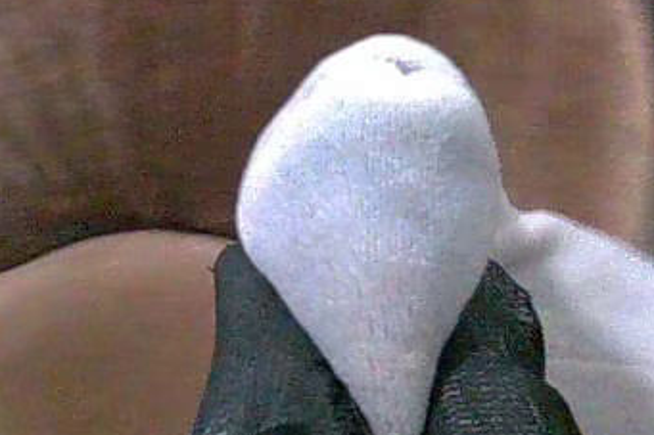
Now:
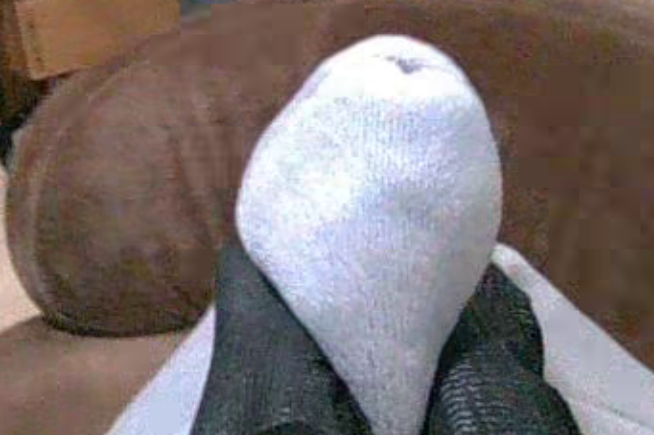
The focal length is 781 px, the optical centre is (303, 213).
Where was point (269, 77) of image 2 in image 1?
[55, 7]
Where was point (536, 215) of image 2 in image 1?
[297, 57]
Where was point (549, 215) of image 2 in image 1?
[306, 54]
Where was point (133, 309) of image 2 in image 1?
out of view
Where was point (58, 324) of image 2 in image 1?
out of view
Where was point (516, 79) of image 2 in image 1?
out of view
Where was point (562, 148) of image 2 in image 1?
out of view
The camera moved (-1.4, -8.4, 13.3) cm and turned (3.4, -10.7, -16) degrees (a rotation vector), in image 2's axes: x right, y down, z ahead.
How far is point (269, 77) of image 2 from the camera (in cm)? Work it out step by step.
In image 1: (55, 7)
Lens distortion: small
Without the rotation = (55, 7) rotated by (-3.4, 10.7, 16) degrees = (265, 24)
Parallax in y = 24 − 77 = -53 px
Pixels from centre = 24 − 213 = -189 px
Depth = (focal length × move down − pixels from centre × move ahead) ÷ parallax = (781 × (-8.4) − (-189) × 13.3) ÷ (-53) = (-6560.4 − (-2513.7)) ÷ (-53) = -4046.7 ÷ (-53) = 76.4 cm
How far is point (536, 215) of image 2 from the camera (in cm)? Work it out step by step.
In image 1: (297, 57)
Lens distortion: small
Without the rotation = (297, 57) rotated by (-3.4, 10.7, 16) degrees = (480, 126)
Parallax in y = 126 − 215 = -89 px
Pixels from centre = 126 − 213 = -87 px
Depth = (focal length × move down − pixels from centre × move ahead) ÷ parallax = (781 × (-8.4) − (-87) × 13.3) ÷ (-89) = (-6560.4 − (-1157.1)) ÷ (-89) = -5403.3 ÷ (-89) = 60.7 cm
